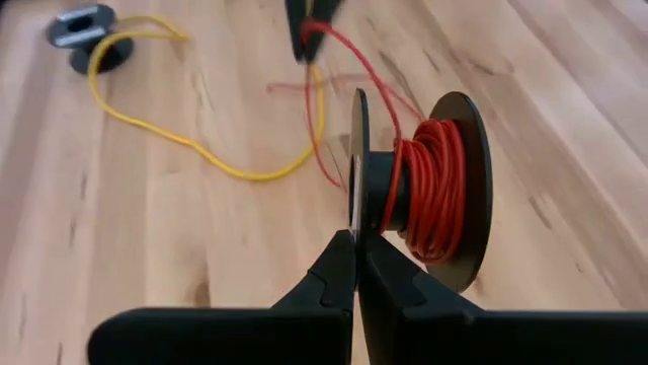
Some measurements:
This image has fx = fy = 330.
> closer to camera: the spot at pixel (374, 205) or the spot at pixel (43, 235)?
the spot at pixel (374, 205)
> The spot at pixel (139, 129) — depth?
around 0.301 m
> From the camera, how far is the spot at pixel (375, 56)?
around 0.335 m
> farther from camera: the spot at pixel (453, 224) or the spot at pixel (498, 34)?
the spot at pixel (498, 34)
